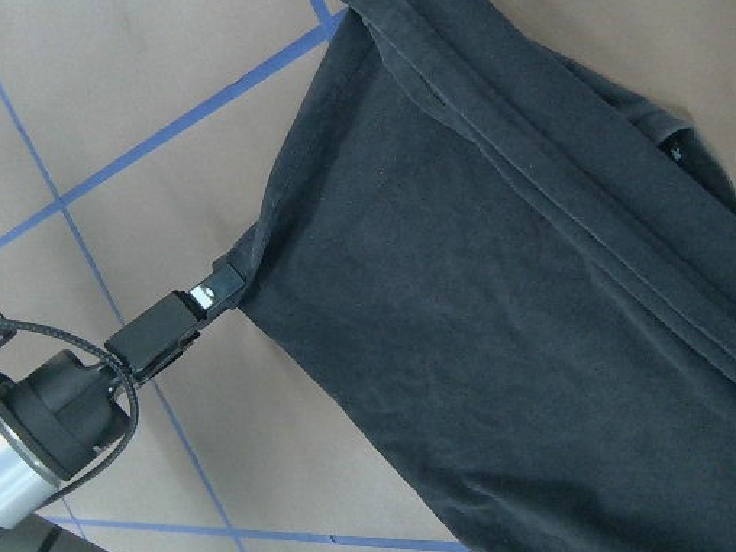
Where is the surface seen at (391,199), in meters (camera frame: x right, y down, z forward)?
(0.016, -0.051, 0.439)

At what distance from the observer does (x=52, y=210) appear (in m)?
0.699

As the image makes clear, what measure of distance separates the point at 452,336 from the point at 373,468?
17.4 centimetres

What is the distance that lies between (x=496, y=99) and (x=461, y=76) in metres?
0.027

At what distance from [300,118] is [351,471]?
0.309 metres

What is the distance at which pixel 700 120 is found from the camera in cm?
31.8

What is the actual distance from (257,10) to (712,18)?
277 millimetres

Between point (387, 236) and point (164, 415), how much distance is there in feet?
1.324

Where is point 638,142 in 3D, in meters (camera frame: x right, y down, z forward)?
(0.134, -0.066, 0.327)

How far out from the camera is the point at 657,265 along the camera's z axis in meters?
0.342

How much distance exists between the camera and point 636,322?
37.2 centimetres

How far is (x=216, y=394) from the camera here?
65.8 centimetres

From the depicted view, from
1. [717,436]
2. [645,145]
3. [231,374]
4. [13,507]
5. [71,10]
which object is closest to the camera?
[645,145]

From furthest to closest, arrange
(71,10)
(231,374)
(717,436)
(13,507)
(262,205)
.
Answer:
(231,374)
(71,10)
(262,205)
(13,507)
(717,436)

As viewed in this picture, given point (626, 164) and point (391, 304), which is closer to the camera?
point (626, 164)

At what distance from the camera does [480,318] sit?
0.433 metres

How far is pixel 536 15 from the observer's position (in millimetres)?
342

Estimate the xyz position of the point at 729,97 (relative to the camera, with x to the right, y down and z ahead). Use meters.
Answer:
(0.169, -0.083, 0.307)

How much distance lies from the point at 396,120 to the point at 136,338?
225mm

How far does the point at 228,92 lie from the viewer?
1.598ft

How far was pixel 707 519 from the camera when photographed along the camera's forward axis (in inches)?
15.21

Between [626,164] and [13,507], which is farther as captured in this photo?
[13,507]

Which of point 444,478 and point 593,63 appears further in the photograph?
point 444,478
